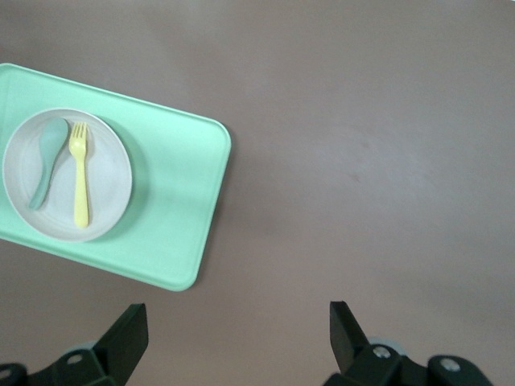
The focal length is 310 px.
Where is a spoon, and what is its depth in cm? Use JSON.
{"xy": [54, 136], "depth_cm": 44.5}
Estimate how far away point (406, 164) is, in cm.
43.8
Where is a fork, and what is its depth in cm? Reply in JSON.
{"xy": [79, 132], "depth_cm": 45.4}
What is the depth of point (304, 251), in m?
0.463
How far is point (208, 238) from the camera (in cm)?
47.2
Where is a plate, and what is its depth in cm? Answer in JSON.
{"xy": [108, 165], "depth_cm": 46.8}
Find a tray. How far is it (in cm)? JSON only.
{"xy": [178, 149], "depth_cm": 45.8}
